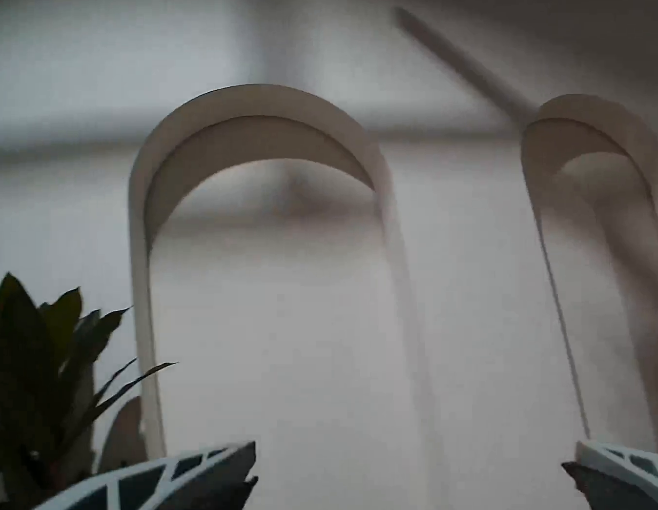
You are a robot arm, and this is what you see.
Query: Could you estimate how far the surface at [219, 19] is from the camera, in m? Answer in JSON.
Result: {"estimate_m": 1.699}
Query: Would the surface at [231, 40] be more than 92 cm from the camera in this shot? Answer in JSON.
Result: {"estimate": true}
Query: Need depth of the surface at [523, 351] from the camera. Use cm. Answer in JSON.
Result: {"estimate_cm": 143.7}
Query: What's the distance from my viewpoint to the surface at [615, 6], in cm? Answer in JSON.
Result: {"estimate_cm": 208.4}
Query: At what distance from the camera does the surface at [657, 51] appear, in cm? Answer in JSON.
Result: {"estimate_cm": 203.4}
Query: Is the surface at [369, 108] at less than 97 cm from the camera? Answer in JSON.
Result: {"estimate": false}
